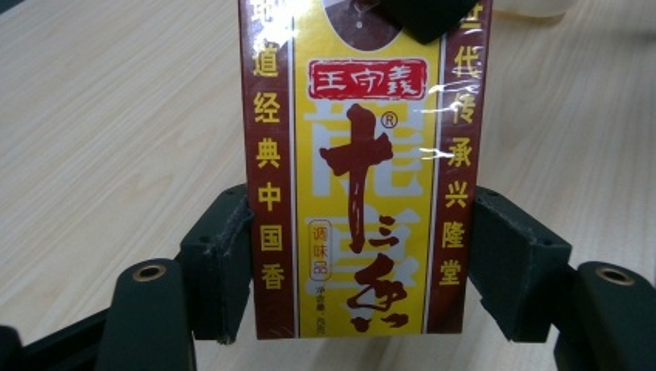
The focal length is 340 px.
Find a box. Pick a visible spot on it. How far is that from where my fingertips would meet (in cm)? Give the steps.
Where the fingertips would meet: at (356, 208), depth ≈ 11.4 cm
Box: at (362, 98), depth ≈ 7.4 cm
Ahead = object depth − fingertip depth = 7.4 − 11.4 = -4.0 cm
Right of the fingertips ≈ -0.2 cm
Down from the fingertips ≈ -2.7 cm
Total distance = √(ahead² + right² + down²) = √((-4.0)² + (-0.2)² + (-2.7)²) = 4.8 cm
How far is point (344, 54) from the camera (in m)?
0.072
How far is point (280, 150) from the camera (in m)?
0.076
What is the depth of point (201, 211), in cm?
18.7
